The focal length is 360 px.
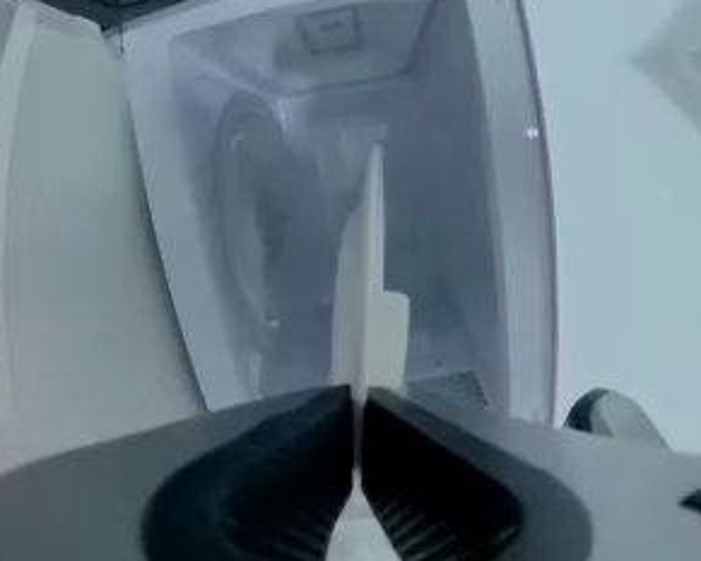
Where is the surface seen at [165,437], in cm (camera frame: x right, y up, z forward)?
(-3.8, -3.4, 7.2)

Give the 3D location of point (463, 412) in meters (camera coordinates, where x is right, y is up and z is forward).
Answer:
(0.029, -0.035, 0.092)

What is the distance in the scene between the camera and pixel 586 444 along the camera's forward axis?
0.224 ft

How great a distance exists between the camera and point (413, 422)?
89 millimetres

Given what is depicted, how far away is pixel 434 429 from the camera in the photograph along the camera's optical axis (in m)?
0.08

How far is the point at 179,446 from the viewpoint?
6.8 cm

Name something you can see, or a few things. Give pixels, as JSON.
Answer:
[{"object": "plate", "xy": [364, 251]}]

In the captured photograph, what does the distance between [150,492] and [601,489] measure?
0.07m

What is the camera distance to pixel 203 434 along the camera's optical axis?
74 mm

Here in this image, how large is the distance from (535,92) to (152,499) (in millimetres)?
218

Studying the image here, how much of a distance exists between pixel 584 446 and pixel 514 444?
0.048ft

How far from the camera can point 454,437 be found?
0.08 metres

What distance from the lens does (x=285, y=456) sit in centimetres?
8.0

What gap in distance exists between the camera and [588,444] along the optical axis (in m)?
0.07
